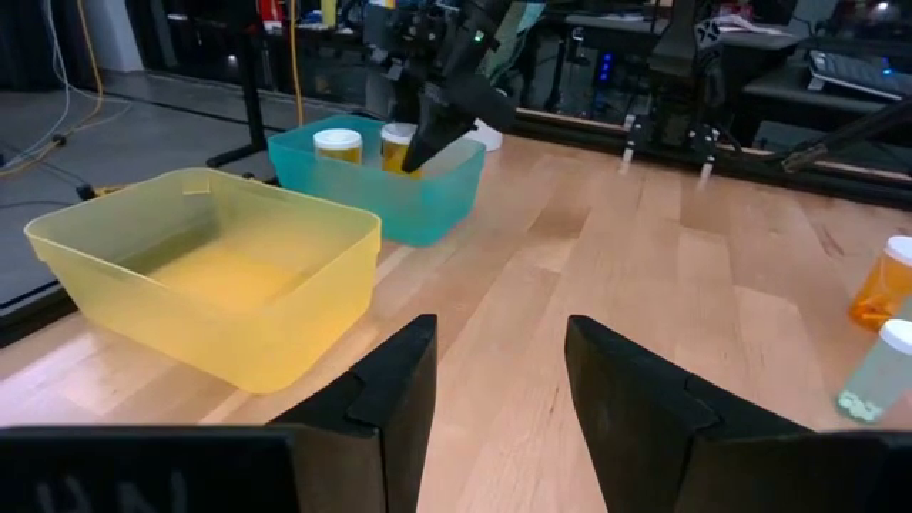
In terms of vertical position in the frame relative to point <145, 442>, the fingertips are further up.
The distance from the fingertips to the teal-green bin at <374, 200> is 31.2 cm.
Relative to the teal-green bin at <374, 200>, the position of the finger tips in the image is lower.
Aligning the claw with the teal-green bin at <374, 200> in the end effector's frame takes 8.6 cm to the left and 3.2 cm down.
